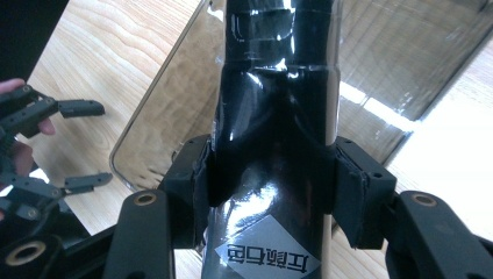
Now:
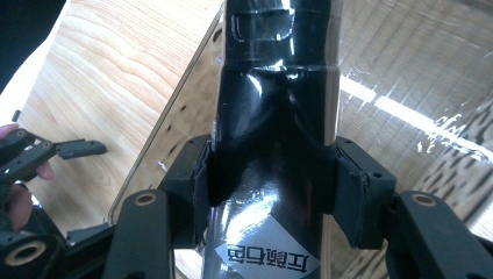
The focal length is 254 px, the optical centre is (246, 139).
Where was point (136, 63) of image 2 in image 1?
[139, 37]
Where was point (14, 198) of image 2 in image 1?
[21, 150]
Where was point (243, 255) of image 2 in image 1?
moved
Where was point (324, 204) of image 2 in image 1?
on the gripper
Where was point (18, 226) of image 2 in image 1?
[23, 175]
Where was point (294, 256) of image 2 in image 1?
moved
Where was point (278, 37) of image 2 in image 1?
moved
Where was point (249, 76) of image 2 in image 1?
moved
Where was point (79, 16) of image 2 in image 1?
out of view
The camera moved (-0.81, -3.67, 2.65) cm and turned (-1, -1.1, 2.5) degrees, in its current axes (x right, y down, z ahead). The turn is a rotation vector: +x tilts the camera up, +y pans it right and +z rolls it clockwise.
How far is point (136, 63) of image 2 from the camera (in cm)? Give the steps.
Same point in image 1: (139, 37)
Lens distortion: small
With the camera's turn undone = (139, 37) rotated by (1, 1.1, -2.5) degrees = (140, 37)
Parallax in y = 37 - 63 = -26 px
Pixels from centre = 37 - 139 = -102 px
Depth = (focal length · move down - pixels from centre · move ahead) / parallax = (254 · (-3.67) - (-102) · 2.65) / (-26) = (-932.18 - (-270.3)) / (-26) = -661.88 / (-26) = 25.5 cm
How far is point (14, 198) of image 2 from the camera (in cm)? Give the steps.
Same point in image 1: (21, 150)
Lens distortion: small
With the camera's turn undone = (21, 150) rotated by (1, 1.1, -2.5) degrees = (30, 155)
Parallax in y = 155 - 198 = -43 px
Pixels from centre = 155 - 139 = 16 px
Depth = (focal length · move down - pixels from centre · move ahead) / parallax = (254 · (-3.67) - 16 · 2.65) / (-43) = (-932.18 - 42.4) / (-43) = -974.58 / (-43) = 22.7 cm
